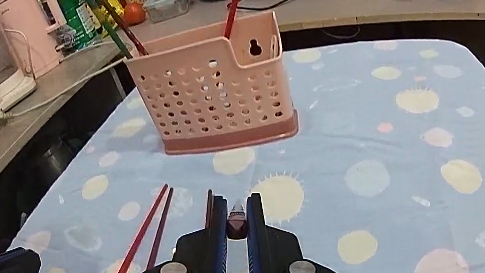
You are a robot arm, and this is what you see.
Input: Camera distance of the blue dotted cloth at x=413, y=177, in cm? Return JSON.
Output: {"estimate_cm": 29.5}
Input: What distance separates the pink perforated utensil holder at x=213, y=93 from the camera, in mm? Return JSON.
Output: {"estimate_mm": 383}
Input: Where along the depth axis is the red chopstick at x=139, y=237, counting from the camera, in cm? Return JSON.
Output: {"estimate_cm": 33.5}
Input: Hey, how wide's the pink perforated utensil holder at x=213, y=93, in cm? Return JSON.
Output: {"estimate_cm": 18.0}
